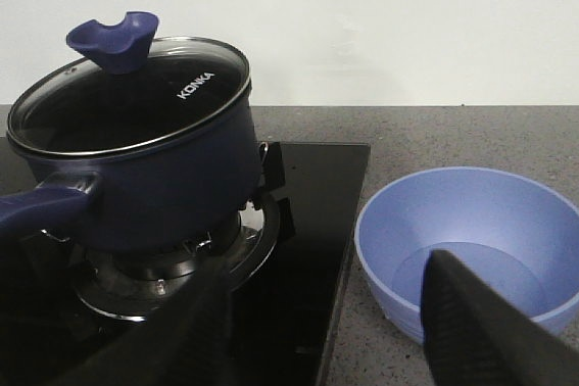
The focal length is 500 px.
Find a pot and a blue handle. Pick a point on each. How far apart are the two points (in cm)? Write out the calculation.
Pot: pixel (135, 137), depth ≈ 31.0 cm
Blue handle: pixel (118, 48), depth ≈ 34.4 cm
Gap in the image plane ≈ 6.6 cm
Depth gap = 34.4 − 31.0 = 3.4 cm
Total distance = √(gap in the image plane² + depth gap²) = √(6.6² + 3.4²) = 7.4 cm
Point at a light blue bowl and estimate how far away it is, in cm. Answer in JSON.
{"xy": [514, 230], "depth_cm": 36.9}
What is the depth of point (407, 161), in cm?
53.2
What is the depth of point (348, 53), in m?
0.617
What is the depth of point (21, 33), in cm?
68.4
